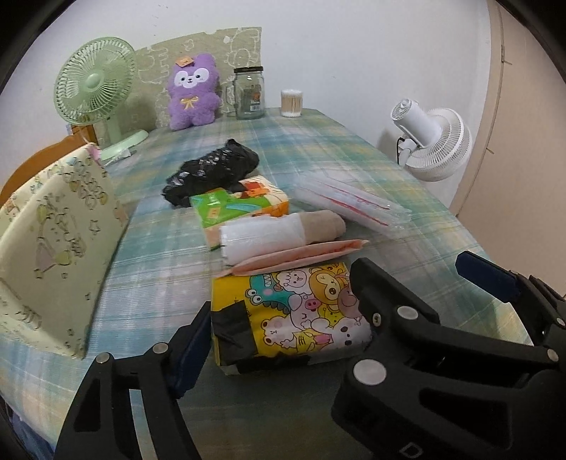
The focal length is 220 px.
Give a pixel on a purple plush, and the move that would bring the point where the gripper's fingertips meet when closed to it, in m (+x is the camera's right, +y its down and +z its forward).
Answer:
[193,92], offset (-0.222, -0.408, 0.261)

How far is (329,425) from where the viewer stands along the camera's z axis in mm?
81

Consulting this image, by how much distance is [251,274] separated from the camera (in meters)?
0.111

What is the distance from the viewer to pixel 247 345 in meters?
0.084

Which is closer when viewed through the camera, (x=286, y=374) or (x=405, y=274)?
(x=286, y=374)

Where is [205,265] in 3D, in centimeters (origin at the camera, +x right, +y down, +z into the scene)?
(-5.9, 1.3, 15.3)

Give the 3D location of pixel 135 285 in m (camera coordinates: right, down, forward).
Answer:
(-0.115, 0.029, 0.137)

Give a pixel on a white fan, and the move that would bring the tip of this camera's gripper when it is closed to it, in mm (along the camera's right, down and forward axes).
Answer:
(432, 140), offset (450, -364, 365)

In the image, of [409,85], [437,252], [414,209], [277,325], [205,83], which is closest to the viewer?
[277,325]

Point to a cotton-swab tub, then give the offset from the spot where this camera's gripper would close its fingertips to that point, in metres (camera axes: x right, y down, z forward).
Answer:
(292, 103), offset (0.018, -0.394, 0.325)

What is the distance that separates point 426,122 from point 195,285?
2.302 ft

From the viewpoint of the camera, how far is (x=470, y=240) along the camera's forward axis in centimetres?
17.4

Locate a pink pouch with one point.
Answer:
(301, 257)

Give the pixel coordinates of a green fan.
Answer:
(96, 88)

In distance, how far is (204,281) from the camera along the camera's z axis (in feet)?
0.470

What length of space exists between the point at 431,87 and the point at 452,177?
1.683ft

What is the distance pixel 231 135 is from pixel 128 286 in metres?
0.337

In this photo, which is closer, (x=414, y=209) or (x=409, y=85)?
(x=414, y=209)

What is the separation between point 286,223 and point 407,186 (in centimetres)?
18.7

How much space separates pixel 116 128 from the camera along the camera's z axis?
37.6 centimetres

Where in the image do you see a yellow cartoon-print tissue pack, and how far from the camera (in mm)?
[290,308], 98 mm

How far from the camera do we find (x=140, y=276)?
14.3 centimetres

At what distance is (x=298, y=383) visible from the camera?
0.323ft
